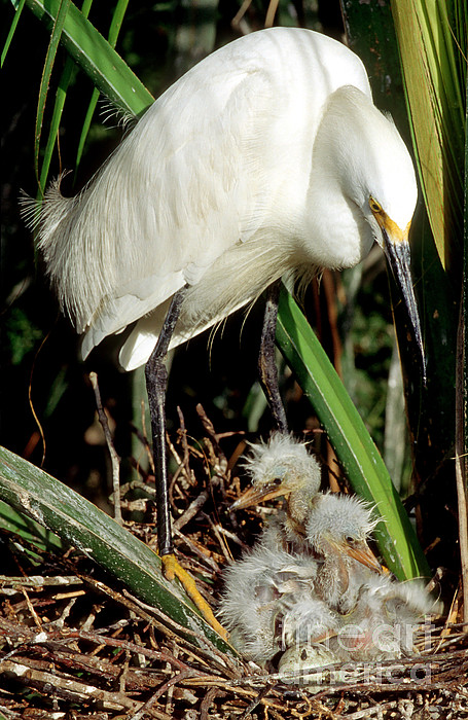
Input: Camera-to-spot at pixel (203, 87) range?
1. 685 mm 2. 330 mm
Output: 1
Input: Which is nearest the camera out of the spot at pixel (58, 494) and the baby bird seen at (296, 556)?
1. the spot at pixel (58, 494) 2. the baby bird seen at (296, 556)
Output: 1
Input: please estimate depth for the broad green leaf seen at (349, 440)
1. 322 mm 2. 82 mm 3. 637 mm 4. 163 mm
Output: 3
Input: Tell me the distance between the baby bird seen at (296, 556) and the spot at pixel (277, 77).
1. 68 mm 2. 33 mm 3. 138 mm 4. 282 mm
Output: 4
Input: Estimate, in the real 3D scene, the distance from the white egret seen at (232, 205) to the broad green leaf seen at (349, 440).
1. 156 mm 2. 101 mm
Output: 1
